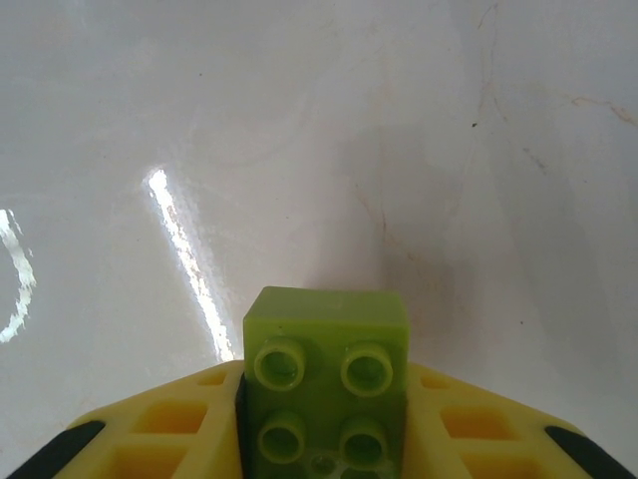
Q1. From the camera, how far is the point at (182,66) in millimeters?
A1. 126

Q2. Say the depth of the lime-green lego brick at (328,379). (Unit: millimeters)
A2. 76

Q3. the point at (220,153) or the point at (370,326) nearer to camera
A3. point at (370,326)

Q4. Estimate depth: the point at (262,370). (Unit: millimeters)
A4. 74

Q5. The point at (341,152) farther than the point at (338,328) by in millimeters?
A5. 50

